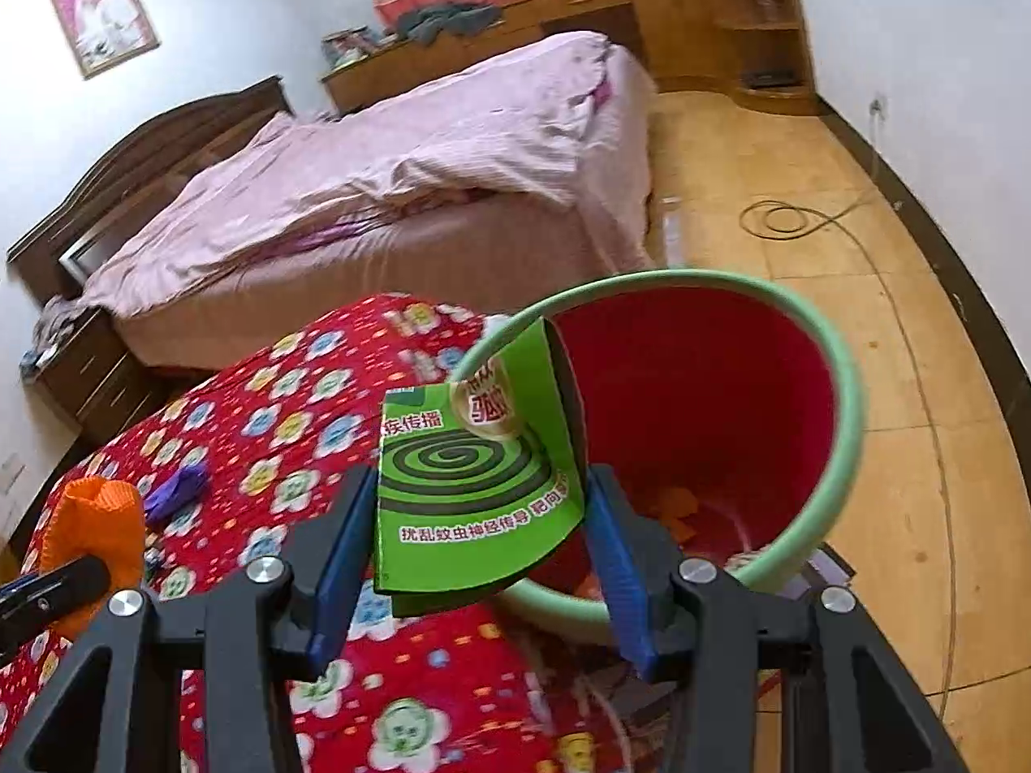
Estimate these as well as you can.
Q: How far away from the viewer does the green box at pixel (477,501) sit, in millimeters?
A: 111
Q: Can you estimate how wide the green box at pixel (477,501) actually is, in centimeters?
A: 5.0
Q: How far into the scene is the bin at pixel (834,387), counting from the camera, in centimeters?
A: 20.5
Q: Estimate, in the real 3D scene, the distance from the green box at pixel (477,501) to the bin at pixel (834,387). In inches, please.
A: 8.0
